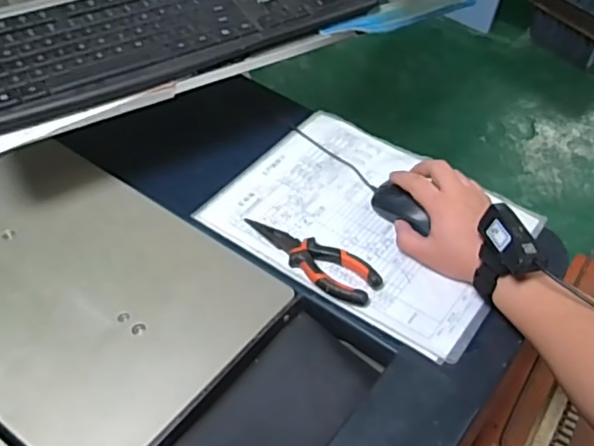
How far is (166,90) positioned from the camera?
0.595m

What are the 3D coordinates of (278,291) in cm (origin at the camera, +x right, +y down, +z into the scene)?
(-1.6, 6.4, 52.5)

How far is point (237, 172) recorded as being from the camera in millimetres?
663

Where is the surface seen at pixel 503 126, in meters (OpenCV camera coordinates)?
(0.779, -0.361, 2.064)

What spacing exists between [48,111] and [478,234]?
405 millimetres

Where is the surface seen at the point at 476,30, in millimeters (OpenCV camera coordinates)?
(790, -833, 2463)

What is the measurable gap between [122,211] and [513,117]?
1829 mm

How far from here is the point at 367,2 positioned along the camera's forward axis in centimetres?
67.9

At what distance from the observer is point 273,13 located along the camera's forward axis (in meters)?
0.650

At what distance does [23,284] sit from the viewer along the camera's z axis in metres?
0.560

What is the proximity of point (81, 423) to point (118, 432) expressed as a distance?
0.032 metres

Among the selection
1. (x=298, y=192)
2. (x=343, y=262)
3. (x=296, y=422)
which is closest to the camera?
(x=296, y=422)

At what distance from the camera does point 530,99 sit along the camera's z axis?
214.8cm

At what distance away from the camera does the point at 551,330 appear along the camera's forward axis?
0.424 metres

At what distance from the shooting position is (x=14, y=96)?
21.95 inches

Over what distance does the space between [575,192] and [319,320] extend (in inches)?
62.02

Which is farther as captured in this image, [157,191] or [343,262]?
[157,191]

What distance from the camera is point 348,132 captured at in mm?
691

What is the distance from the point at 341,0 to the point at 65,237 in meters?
0.395

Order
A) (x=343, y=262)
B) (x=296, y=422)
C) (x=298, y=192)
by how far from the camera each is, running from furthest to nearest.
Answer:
(x=298, y=192) → (x=343, y=262) → (x=296, y=422)

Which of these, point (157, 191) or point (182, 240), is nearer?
point (182, 240)

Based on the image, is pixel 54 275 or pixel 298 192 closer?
pixel 54 275

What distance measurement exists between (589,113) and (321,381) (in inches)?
81.34
